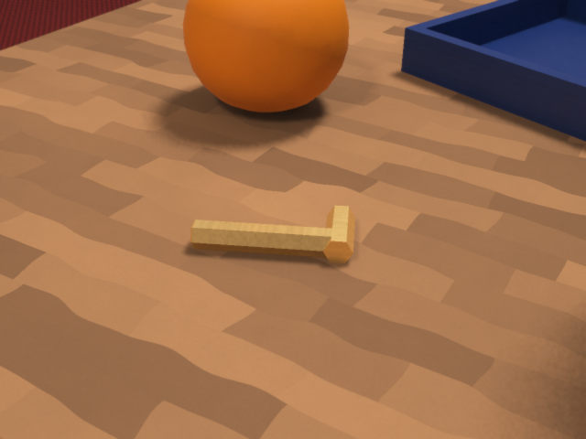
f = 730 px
Camera-wise, point (360, 219) or point (368, 5), which is closer? -> point (360, 219)
Tell me if the hex key at (280, 237) is beyond 93 mm from the camera. -> yes
What's the range from the camera to point (349, 233) (millimeters)? Digits only. -> 215
Camera-wise, point (510, 51) or point (357, 408), which is closer? -> point (357, 408)
